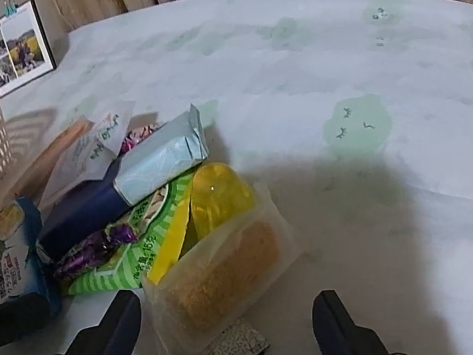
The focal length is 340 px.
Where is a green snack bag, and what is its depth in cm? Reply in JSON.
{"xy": [152, 216], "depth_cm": 15.6}
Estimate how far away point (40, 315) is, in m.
0.15
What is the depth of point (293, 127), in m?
0.22
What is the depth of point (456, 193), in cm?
14.9
